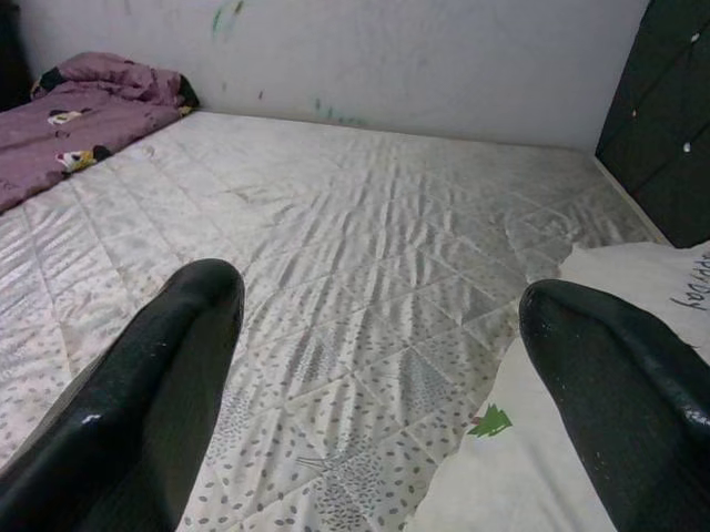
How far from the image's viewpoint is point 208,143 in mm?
1219

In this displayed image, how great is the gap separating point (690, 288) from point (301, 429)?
454 mm

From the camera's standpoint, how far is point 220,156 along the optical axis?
3.747ft

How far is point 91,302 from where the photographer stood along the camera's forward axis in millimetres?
660

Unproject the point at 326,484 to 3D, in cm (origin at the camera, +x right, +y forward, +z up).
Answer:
(-3.2, 45.0, -22.1)

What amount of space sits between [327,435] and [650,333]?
1.541 feet

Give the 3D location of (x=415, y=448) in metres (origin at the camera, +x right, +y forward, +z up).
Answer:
(0.062, 0.491, -0.202)

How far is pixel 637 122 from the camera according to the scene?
1091 mm

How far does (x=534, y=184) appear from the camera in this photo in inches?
44.01

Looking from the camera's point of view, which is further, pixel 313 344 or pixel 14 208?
pixel 14 208

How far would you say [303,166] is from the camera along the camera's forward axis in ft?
3.667

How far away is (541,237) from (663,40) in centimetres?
57.4

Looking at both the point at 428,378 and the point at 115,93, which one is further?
the point at 115,93

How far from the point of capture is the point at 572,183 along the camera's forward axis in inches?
44.70

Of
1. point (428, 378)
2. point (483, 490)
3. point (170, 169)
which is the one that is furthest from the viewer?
point (170, 169)

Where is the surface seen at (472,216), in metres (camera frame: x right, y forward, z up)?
(0.241, 0.958, 0.101)

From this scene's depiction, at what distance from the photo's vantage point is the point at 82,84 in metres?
1.396

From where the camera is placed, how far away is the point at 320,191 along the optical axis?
1.008 m

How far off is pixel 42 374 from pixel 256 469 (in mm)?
302

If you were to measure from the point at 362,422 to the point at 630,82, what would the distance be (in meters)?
1.140

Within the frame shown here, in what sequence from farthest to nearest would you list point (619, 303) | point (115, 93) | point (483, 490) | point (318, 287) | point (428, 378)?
point (115, 93) > point (318, 287) > point (428, 378) > point (483, 490) > point (619, 303)

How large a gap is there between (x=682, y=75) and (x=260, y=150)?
38.52 inches

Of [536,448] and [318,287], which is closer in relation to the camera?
[536,448]
